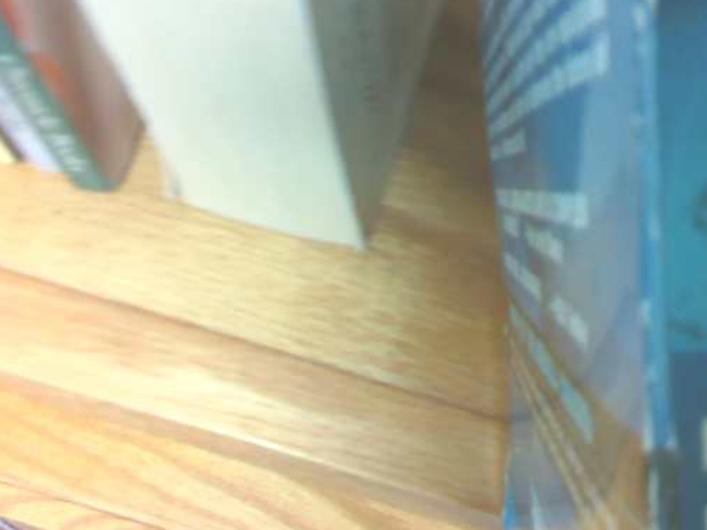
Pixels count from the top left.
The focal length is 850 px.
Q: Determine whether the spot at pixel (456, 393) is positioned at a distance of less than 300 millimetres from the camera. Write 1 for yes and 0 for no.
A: 1
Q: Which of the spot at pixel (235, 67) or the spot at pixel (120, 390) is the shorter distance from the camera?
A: The spot at pixel (235, 67).
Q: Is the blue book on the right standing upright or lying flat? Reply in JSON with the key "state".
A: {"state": "upright"}
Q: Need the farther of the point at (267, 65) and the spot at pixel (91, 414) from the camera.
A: The spot at pixel (91, 414).
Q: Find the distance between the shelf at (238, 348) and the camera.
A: 169 millimetres.
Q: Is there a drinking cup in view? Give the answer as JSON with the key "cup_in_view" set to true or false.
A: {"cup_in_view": false}
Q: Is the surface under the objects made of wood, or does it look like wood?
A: Yes, it looks like wood.
